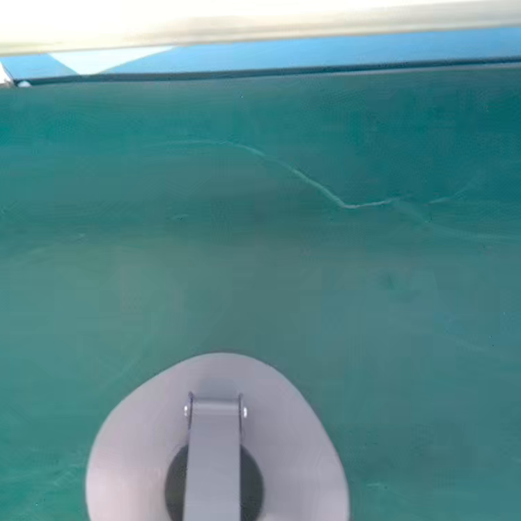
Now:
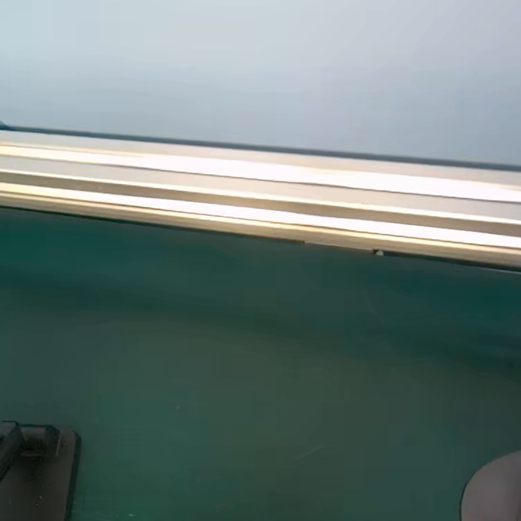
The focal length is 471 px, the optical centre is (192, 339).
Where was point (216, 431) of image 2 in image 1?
out of view
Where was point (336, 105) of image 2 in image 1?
out of view
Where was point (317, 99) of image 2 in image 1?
out of view
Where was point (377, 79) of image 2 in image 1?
out of view
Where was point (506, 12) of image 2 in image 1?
out of view
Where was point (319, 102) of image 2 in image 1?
out of view
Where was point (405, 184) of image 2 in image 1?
out of view
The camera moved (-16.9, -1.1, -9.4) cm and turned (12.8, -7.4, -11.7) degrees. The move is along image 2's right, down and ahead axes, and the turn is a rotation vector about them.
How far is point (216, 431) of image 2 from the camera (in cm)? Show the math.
Same point in image 1: out of view, so can't triangulate
Depth ≈ 28.0 cm
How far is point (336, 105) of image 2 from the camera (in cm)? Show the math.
Same point in image 1: out of view, so can't triangulate
Depth ≈ 25.5 cm
